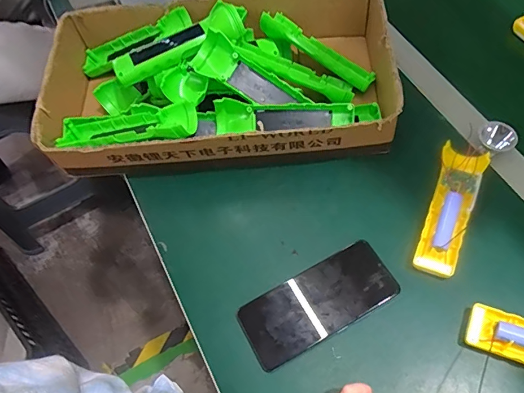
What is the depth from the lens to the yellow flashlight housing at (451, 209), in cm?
45.7
